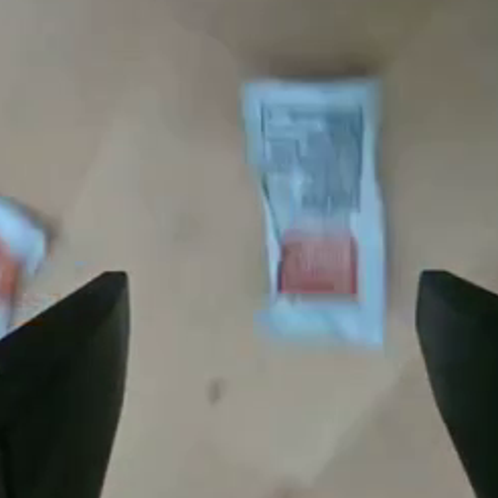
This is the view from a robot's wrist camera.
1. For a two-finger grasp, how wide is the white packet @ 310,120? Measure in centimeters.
about 2.5 centimetres
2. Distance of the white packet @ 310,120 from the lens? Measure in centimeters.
about 13.7 centimetres
